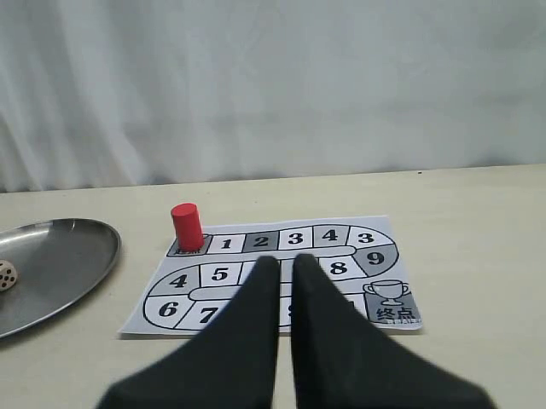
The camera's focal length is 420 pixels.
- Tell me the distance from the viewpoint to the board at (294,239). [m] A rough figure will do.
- That's 0.55 m.
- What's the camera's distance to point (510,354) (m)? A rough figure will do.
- It's 0.36 m away.
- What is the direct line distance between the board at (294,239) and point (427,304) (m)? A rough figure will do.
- roughly 0.19 m
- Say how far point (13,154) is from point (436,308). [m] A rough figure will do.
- Just about 0.76 m.
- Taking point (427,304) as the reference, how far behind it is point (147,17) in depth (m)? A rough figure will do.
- That's about 0.23 m.
